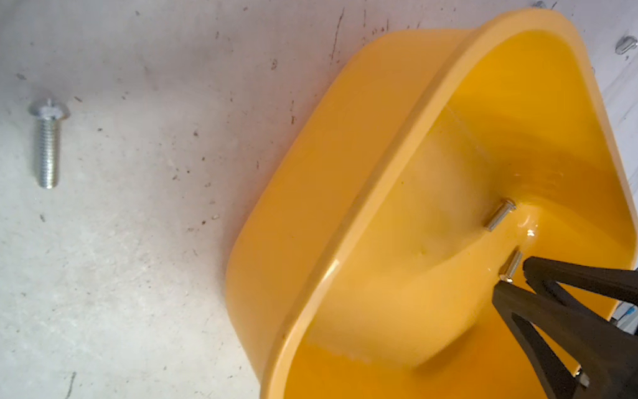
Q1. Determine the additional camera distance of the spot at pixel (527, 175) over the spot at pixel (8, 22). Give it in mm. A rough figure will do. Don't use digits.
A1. One hundred thirty-four millimetres.

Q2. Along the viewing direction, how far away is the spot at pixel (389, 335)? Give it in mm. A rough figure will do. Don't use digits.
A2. Two hundred forty-eight millimetres.

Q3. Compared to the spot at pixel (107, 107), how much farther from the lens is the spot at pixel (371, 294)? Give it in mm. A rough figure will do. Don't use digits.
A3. Ninety-seven millimetres.

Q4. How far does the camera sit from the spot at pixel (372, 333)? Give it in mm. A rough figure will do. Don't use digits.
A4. Two hundred thirty-eight millimetres.

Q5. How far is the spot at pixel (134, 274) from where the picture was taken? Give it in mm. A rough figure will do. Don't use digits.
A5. One hundred fifty-one millimetres.

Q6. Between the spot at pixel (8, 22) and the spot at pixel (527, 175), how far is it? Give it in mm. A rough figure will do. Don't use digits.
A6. Two hundred forty-five millimetres.

